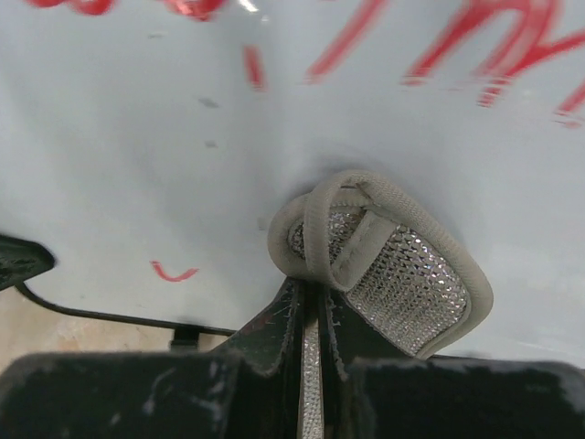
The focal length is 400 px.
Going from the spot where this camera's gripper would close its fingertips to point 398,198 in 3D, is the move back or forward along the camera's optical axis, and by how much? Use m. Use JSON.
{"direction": "back", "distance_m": 0.023}

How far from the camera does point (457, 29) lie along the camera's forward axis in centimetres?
9.3

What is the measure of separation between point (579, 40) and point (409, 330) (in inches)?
4.42

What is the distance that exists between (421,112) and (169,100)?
0.233ft

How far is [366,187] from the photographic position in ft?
0.41

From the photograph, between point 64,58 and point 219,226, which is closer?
point 64,58

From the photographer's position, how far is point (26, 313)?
22.7cm

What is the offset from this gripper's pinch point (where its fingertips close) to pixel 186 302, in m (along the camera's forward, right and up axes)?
(0.031, -0.055, -0.015)

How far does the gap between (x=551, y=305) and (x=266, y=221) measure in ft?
0.42

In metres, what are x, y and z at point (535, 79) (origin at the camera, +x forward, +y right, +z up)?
(0.098, 0.064, 0.037)

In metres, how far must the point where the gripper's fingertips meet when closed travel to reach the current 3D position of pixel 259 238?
0.03

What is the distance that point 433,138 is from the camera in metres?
0.12

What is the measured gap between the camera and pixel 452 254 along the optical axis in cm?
13.4

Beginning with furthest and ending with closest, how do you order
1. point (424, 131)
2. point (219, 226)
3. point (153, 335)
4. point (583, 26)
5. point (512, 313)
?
point (153, 335)
point (512, 313)
point (219, 226)
point (424, 131)
point (583, 26)

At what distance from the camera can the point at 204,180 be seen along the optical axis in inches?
5.14

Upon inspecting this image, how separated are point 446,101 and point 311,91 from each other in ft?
0.12

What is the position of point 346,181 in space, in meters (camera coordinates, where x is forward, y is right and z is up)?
(0.125, 0.017, 0.012)

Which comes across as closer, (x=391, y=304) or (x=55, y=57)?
(x=55, y=57)

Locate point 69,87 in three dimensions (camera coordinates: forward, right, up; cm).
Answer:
(11.1, -6.0, 3.6)

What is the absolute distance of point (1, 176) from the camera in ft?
0.45

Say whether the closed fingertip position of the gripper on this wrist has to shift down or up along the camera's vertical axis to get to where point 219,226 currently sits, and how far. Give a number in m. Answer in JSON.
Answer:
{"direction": "up", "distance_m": 0.019}

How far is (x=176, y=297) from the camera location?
17.7 centimetres

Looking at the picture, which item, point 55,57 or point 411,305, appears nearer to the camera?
point 55,57

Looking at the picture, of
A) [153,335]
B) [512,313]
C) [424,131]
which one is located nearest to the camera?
[424,131]

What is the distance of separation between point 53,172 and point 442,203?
12.8 centimetres

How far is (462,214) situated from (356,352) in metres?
0.08

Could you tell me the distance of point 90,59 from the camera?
0.345ft
